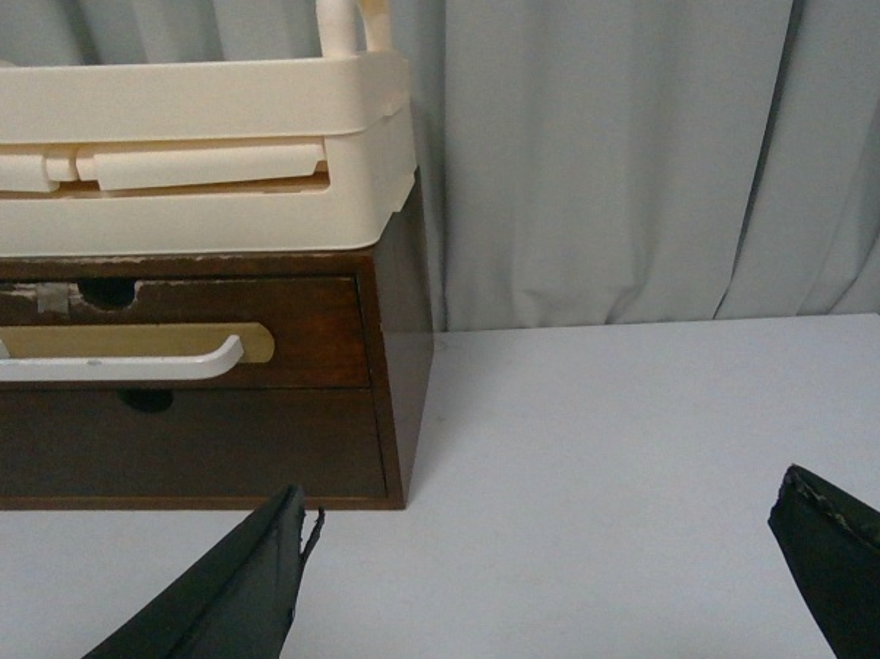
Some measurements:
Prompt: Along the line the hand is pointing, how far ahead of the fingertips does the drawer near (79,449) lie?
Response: Still 26.2 centimetres.

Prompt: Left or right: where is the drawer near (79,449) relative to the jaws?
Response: Left, that's it.

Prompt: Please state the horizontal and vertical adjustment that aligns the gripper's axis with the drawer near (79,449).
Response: The gripper should go 30.0 centimetres to the left and 20.6 centimetres down.

